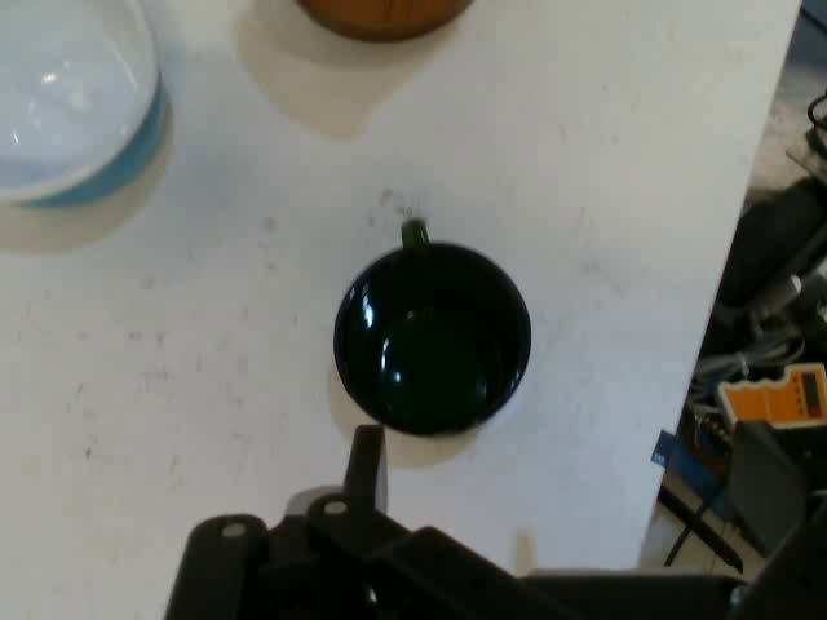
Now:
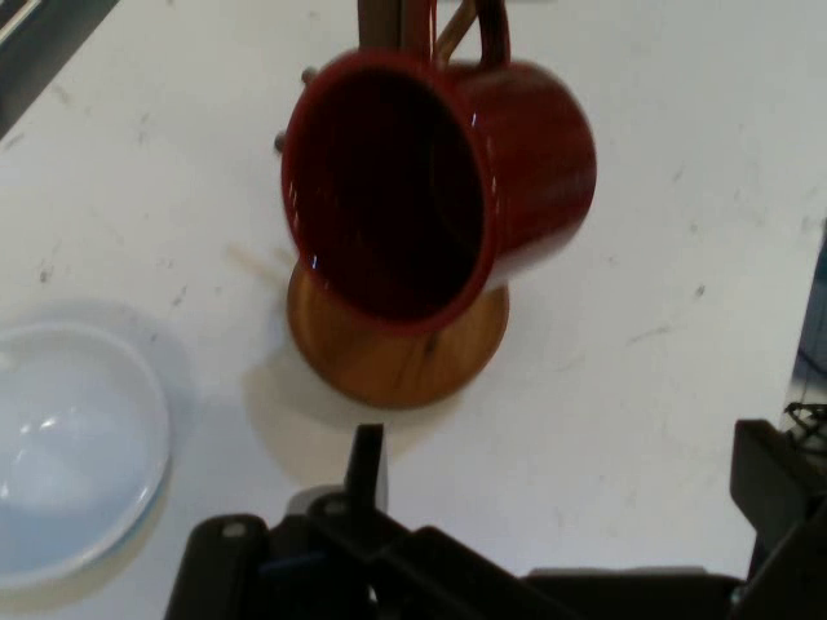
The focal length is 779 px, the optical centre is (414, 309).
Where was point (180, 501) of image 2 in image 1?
[184, 145]
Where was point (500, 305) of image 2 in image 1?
out of view
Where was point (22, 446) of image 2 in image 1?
[27, 103]
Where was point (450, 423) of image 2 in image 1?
[444, 52]
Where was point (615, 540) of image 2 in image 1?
[612, 146]
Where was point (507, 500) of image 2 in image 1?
[503, 119]
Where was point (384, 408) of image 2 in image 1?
[376, 43]
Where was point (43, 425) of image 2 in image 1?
[44, 80]
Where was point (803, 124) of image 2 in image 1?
out of view
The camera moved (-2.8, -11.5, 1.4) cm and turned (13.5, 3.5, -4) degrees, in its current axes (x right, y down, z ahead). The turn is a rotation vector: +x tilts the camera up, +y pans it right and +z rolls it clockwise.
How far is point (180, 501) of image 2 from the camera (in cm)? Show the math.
In image 1: (184, 145)
Lens distortion: small
With the camera's turn undone = (184, 145) rotated by (-13.5, -3.5, 4) degrees = (143, 312)
Parallax in y = 312 - 501 = -189 px
Pixels from centre = 312 - 309 = 3 px
Depth = (focal length * move down - pixels from centre * move ahead) / parallax = (779 * (-11.5) - 3 * 1.4) / (-189) = (-8958.5 - 4.2) / (-189) = -8962.7 / (-189) = 47.4 cm
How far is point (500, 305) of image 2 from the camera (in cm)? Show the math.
In image 1: out of view, so can't triangulate
Depth ~ 53.2 cm
